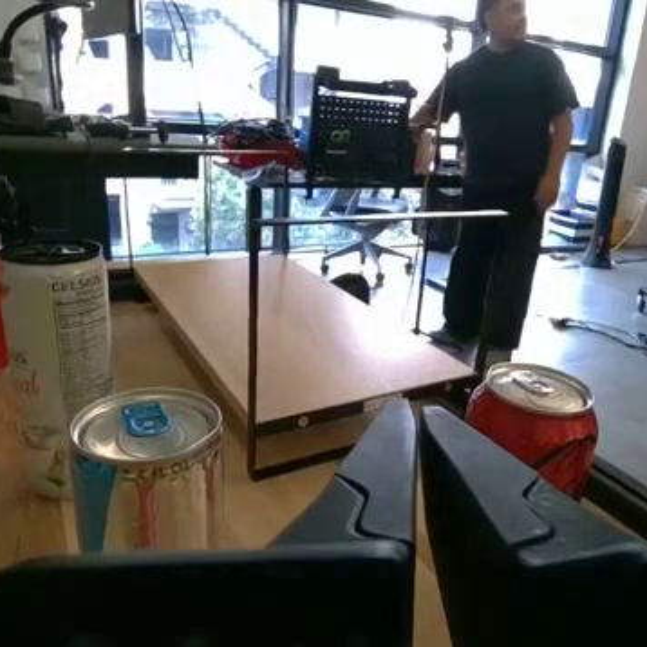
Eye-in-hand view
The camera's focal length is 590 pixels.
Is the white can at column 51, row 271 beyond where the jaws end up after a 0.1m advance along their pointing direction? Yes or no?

Yes

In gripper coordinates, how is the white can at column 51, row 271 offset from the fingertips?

0.183m left, 0.027m down, 0.206m forward

